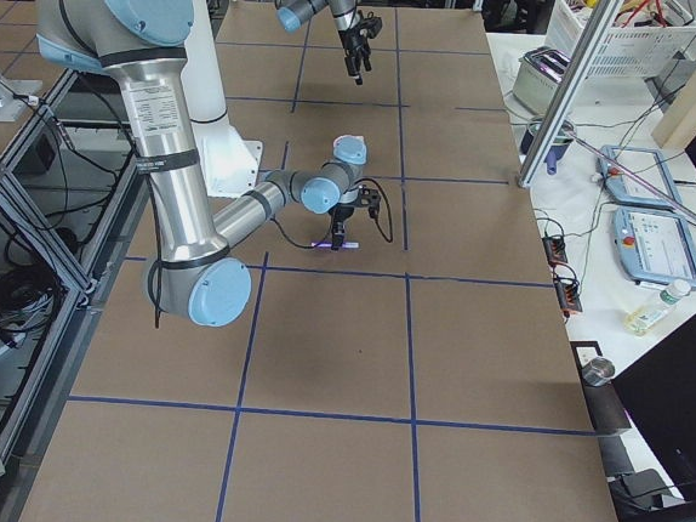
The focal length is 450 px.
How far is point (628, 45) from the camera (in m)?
1.863
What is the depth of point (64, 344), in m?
2.034
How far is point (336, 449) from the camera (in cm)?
97.2
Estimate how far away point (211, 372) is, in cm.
107.5
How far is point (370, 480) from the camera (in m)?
0.936
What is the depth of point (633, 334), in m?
1.250
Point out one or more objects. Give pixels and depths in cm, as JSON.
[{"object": "black monitor", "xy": [666, 395], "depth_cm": 85.8}, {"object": "silver toaster", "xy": [541, 71], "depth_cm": 175.1}, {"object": "aluminium frame post", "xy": [599, 28], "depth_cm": 103.0}, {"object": "orange black connector strip", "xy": [569, 291], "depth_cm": 128.0}, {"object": "small metal cup", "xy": [598, 372], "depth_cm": 108.7}, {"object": "clear plastic bottle", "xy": [642, 319], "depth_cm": 120.8}]
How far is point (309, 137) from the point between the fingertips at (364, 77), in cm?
27.1
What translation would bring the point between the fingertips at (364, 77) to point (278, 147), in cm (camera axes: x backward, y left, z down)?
-3.1, 29.6, 23.0
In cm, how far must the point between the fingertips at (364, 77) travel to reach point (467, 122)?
41.9
